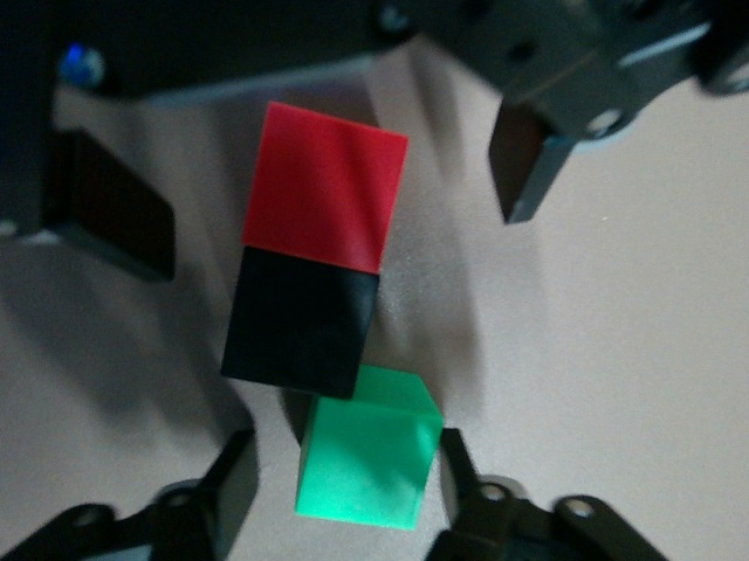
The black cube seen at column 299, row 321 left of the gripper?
Yes
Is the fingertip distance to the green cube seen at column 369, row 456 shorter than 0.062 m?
Yes
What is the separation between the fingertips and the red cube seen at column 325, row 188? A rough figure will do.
Roughly 0.10 m.
